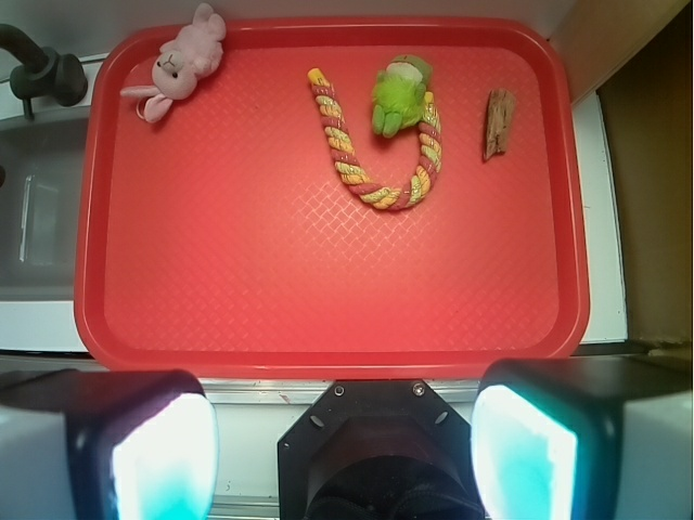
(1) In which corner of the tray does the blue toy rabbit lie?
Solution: Upper left, but the rabbit is pink.
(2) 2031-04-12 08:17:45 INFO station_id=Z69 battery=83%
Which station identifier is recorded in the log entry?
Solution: Z69
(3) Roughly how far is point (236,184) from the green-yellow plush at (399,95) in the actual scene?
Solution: roughly 13.6 cm
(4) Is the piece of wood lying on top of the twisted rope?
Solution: No, the piece of wood lies apart from the rope.
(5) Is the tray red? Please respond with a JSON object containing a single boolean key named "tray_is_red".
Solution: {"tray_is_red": true}
